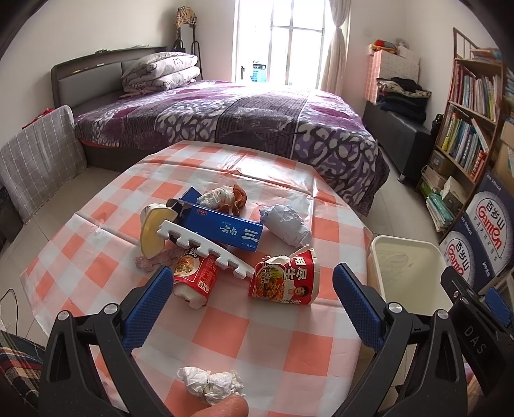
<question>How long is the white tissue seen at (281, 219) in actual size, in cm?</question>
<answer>8.9</answer>
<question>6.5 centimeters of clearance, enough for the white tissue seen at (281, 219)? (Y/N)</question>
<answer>Y.</answer>
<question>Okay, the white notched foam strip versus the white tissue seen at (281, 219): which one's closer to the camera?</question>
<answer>white notched foam strip</answer>
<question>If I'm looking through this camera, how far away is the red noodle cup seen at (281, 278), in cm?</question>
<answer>22.5</answer>
